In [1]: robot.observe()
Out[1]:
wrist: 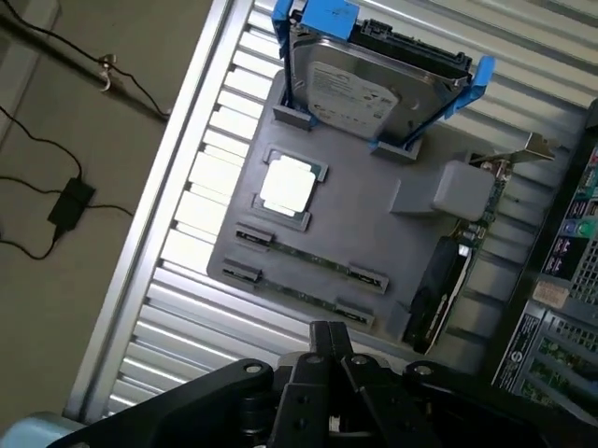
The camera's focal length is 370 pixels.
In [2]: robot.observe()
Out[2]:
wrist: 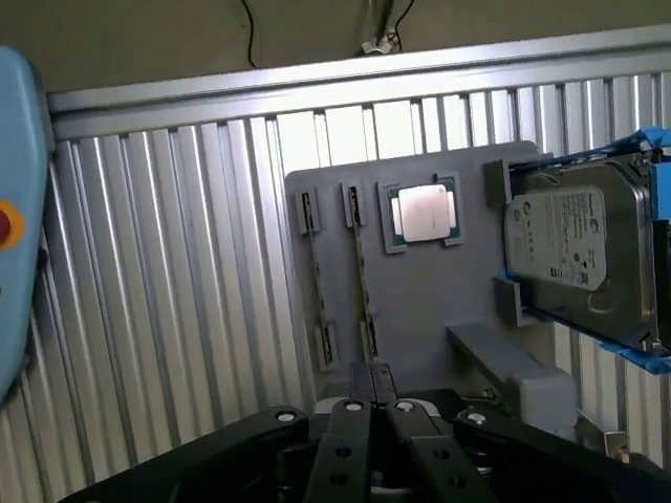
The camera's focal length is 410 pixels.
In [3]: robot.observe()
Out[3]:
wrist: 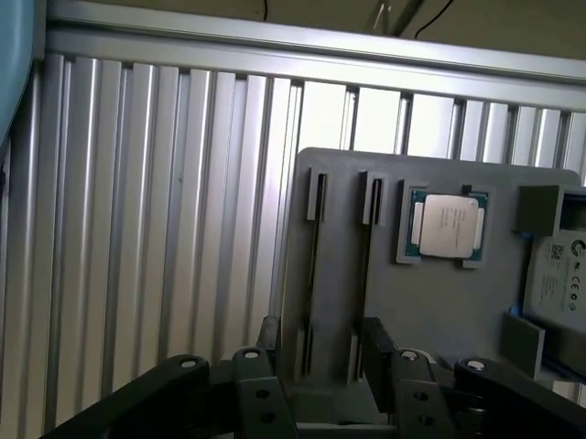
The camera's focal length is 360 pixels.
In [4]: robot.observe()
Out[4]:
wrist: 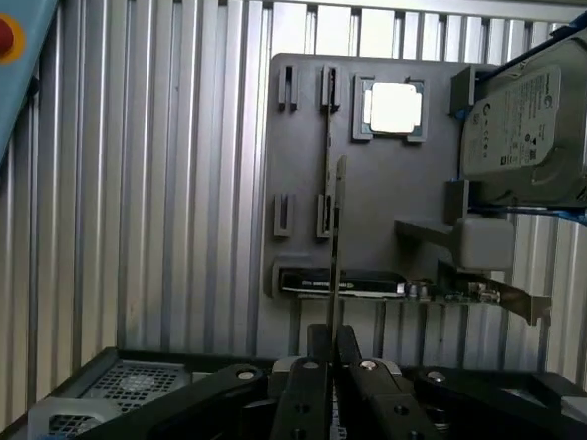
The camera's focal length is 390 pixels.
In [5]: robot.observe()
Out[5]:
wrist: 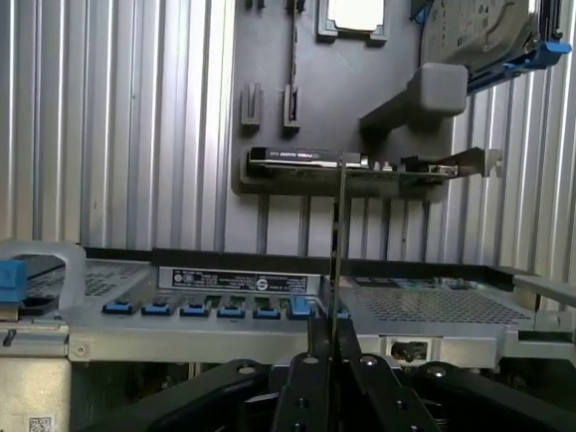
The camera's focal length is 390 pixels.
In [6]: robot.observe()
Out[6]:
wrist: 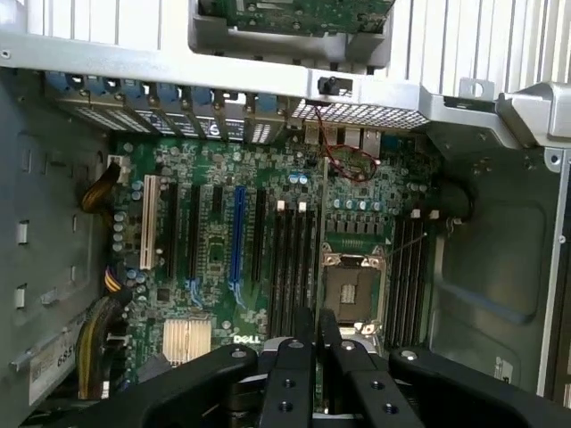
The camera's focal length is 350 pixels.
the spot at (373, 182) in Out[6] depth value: 356 mm
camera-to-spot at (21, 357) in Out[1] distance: 1233 mm
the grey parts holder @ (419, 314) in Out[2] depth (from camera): 345 mm
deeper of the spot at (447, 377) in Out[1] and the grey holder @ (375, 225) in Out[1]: the grey holder @ (375, 225) in Out[1]
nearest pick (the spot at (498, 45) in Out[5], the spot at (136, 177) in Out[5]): the spot at (498, 45) in Out[5]
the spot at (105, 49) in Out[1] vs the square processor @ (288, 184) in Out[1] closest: the square processor @ (288, 184) in Out[1]
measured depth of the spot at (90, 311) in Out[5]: 214 mm
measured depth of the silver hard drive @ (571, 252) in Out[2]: 249 mm
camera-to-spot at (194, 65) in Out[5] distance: 354 mm
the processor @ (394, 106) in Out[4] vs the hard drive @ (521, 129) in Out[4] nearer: the hard drive
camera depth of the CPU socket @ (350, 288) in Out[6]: 357 mm
